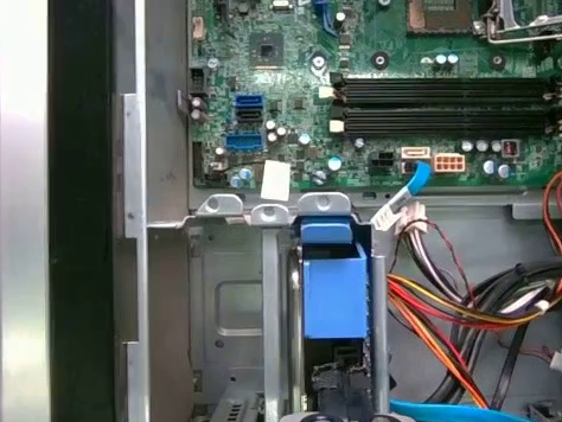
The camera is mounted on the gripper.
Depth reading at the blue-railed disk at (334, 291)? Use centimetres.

15.3 cm.

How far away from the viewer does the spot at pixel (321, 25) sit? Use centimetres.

29.4 cm.

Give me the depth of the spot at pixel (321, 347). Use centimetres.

15.8 cm.

